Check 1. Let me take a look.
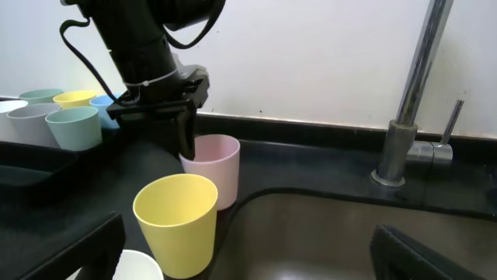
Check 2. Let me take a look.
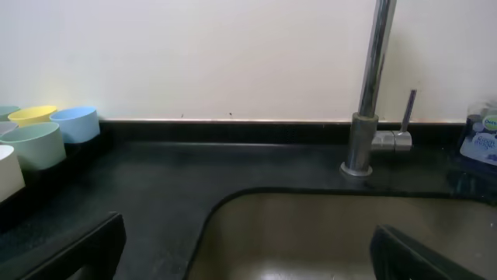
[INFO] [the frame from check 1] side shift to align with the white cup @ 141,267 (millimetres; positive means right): -108
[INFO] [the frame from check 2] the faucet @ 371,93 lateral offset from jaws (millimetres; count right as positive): 172
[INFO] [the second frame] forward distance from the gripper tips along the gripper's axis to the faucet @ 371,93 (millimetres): 287
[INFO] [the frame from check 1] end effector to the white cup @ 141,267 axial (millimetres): 92
